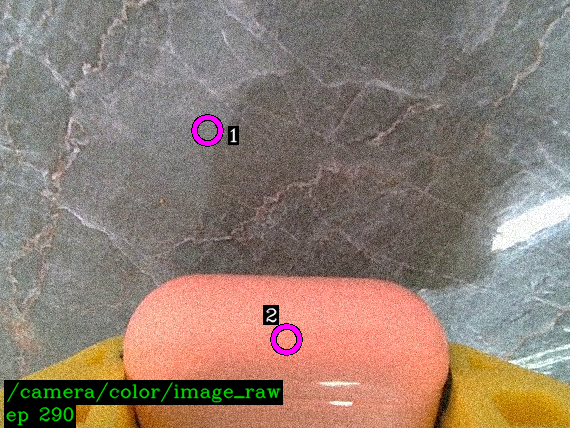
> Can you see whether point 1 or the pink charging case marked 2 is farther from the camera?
Point 1 is farther.
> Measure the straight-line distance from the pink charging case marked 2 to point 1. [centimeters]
Looks like 4.9 cm.
